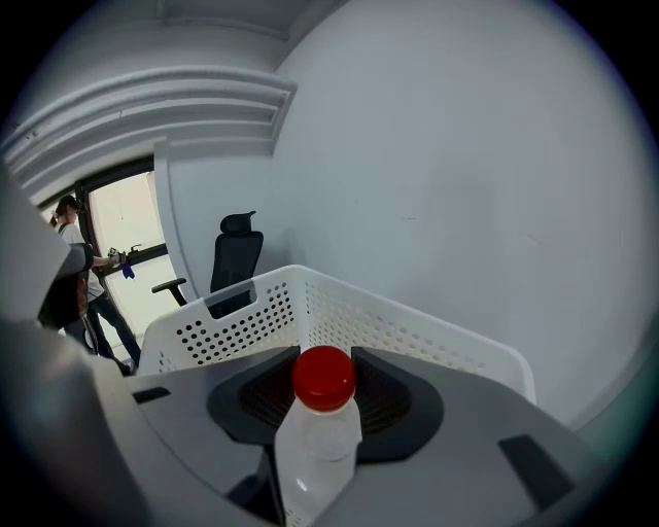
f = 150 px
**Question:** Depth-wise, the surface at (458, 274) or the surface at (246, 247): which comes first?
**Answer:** The surface at (458, 274).

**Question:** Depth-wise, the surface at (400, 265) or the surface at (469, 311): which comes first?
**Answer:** The surface at (469, 311).

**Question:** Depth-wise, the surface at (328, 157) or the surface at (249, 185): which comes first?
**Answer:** The surface at (328, 157).

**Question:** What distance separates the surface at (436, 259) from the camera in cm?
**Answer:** Roughly 58.0 cm.

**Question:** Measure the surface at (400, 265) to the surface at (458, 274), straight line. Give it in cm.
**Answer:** Roughly 26.8 cm.

